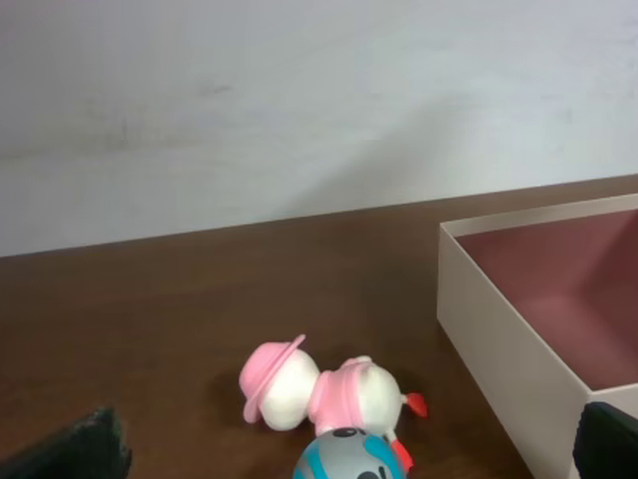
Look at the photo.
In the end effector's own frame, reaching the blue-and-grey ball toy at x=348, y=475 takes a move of 0.3 cm left, 11.3 cm down and 8.3 cm forward.
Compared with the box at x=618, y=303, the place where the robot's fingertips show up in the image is lower.
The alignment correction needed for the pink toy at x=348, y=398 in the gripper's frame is 0.4 cm left and 12.5 cm down.
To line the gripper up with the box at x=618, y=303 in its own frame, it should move 23.0 cm right and 14.1 cm down.
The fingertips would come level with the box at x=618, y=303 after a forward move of 28.5 cm.
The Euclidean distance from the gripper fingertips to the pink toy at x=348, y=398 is 19.4 cm.
